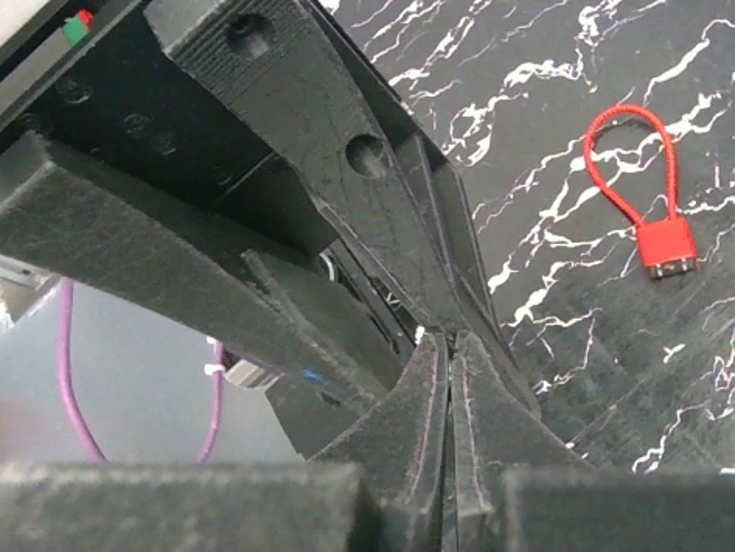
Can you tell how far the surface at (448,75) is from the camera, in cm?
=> It's 59 centimeters away.
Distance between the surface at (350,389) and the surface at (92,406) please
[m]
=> Close to 0.58 meters.
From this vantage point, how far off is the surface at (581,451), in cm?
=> I'd estimate 42 centimeters.
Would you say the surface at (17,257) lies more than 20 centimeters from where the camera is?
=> No.
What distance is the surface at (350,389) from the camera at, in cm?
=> It's 16 centimeters away.
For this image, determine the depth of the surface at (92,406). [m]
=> Depth: 0.67 meters.
